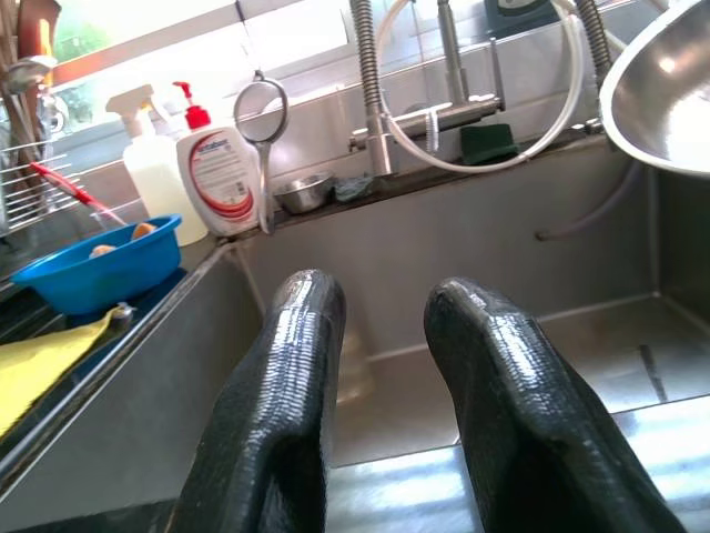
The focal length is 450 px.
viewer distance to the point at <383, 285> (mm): 578
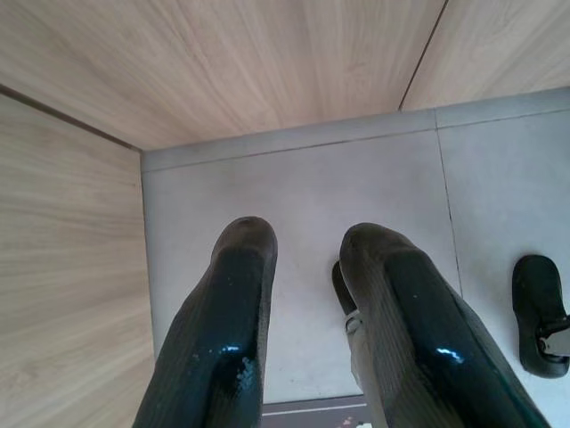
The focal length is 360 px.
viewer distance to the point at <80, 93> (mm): 422
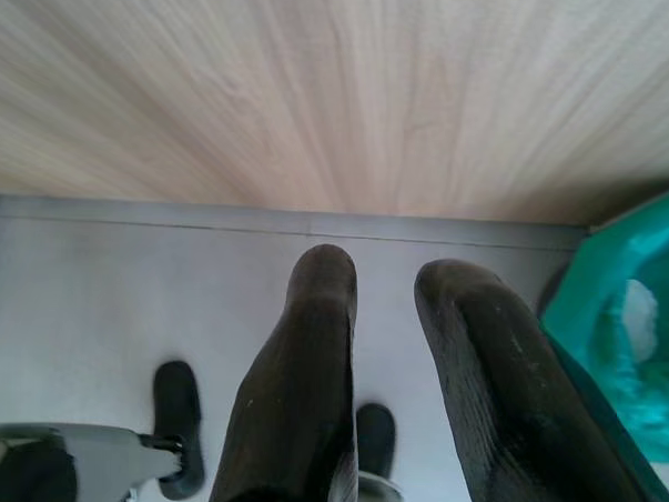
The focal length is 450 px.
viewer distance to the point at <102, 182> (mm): 614
